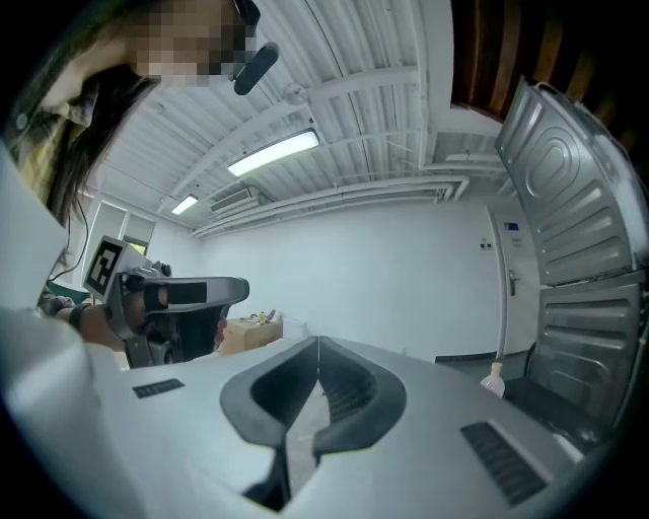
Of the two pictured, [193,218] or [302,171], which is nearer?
[302,171]

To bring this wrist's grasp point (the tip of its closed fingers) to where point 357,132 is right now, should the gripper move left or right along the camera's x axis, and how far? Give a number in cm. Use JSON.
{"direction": "right", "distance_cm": 38.8}

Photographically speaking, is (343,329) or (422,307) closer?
(422,307)

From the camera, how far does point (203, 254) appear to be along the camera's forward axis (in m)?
3.797

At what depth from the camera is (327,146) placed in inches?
56.11

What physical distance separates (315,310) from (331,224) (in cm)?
135.1

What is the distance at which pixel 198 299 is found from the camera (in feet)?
0.395

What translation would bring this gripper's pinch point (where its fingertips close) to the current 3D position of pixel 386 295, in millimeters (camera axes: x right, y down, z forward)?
(843, 392, 1773)

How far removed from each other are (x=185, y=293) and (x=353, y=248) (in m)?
2.151

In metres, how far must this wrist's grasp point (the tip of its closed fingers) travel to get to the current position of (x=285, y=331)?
2.299

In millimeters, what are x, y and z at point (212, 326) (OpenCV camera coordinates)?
(-126, 75, 145)

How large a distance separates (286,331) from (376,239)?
186.9 cm

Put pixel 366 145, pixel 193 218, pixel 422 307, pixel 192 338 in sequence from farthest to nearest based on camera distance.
1. pixel 193 218
2. pixel 422 307
3. pixel 366 145
4. pixel 192 338

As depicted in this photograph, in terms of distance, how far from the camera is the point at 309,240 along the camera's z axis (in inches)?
97.53

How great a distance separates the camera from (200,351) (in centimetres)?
13.8

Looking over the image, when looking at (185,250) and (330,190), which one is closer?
(330,190)

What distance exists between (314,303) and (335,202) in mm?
1599

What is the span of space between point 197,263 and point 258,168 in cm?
372.3

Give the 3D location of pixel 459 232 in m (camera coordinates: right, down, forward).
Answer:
(1.850, -0.388, 1.637)

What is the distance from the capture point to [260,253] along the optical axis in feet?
9.368

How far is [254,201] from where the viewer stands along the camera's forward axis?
242.5 cm

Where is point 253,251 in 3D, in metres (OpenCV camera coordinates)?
(-1.412, -0.193, 2.947)

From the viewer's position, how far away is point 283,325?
214.2 cm

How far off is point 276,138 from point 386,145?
4.296 ft

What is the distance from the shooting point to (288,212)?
267.6 centimetres

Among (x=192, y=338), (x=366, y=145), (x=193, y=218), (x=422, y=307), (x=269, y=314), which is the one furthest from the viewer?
(x=193, y=218)

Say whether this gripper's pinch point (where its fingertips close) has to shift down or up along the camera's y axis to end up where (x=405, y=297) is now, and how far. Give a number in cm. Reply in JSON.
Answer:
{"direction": "down", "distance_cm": 40.8}
